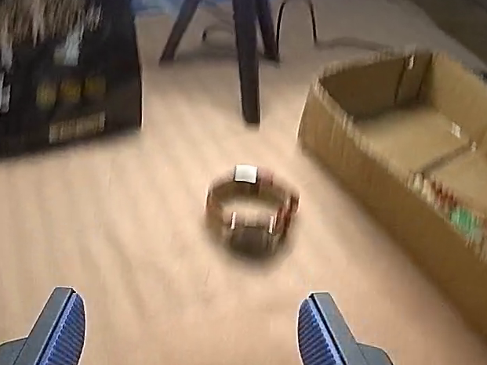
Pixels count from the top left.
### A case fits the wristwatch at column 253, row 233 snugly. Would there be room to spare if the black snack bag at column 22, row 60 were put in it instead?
no

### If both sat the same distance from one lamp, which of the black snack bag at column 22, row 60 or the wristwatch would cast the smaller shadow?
the wristwatch

